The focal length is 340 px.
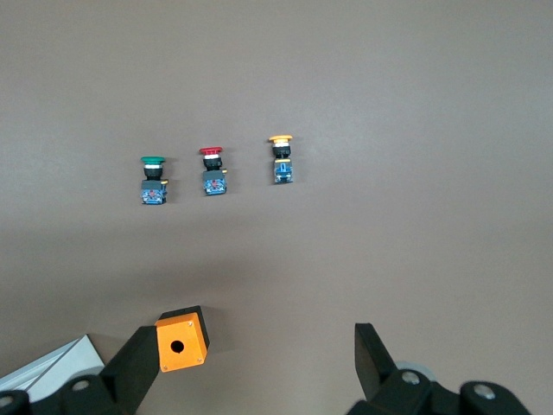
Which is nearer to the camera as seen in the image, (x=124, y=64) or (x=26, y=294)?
(x=124, y=64)

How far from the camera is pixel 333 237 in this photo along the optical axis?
59.3 centimetres

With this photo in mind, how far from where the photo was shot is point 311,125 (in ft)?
1.86

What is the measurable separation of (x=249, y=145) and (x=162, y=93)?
167mm

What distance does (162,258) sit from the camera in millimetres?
588

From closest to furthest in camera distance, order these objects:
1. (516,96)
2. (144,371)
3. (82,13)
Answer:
(144,371), (82,13), (516,96)

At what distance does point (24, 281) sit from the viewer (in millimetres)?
583

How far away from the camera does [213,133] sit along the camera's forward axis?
22.20 inches

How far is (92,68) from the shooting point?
544 mm

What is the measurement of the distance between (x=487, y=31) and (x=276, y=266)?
1.766 ft

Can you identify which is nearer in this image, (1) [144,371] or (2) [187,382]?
(1) [144,371]

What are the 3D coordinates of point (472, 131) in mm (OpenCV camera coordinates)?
(337, -134, 578)

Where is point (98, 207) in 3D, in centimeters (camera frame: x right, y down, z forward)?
(-31.1, -0.2, 57.3)

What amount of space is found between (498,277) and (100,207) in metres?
0.72

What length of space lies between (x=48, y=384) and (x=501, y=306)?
0.77 metres

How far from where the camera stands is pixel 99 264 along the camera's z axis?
585mm

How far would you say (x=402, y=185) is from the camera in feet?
1.92

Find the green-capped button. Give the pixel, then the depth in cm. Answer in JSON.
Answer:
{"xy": [154, 178], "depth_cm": 54.7}
